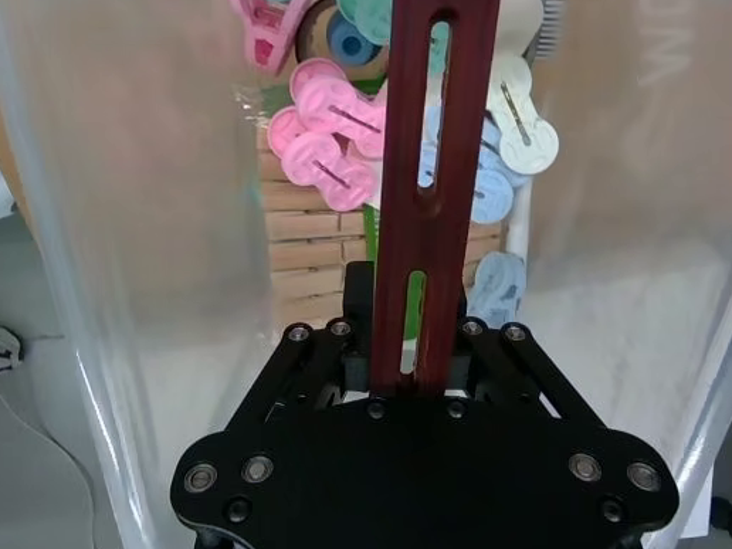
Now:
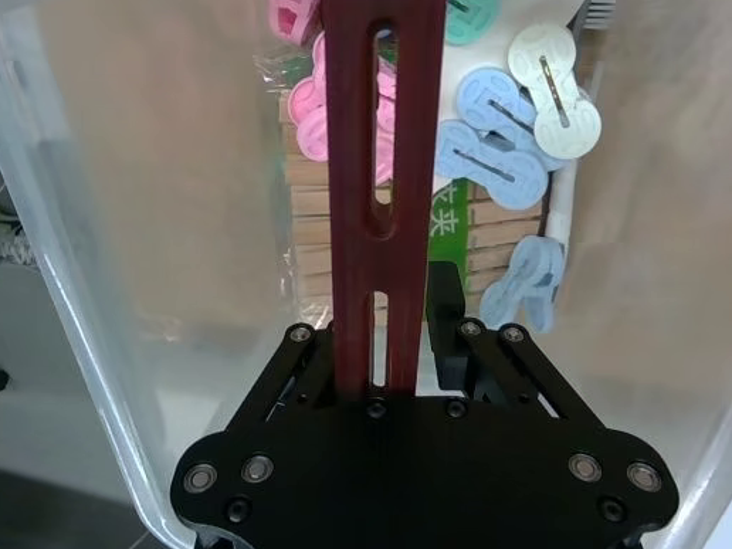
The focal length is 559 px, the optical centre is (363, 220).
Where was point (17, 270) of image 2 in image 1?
out of view
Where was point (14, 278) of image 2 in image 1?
out of view
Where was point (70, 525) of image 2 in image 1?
out of view
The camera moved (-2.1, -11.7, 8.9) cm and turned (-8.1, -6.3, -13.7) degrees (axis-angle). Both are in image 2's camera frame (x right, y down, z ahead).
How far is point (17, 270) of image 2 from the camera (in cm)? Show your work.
Same point in image 1: out of view, so can't triangulate
Estimated depth ≈ 120.4 cm
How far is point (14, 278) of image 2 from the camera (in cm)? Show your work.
Same point in image 1: out of view, so can't triangulate
Estimated depth ≈ 121.8 cm
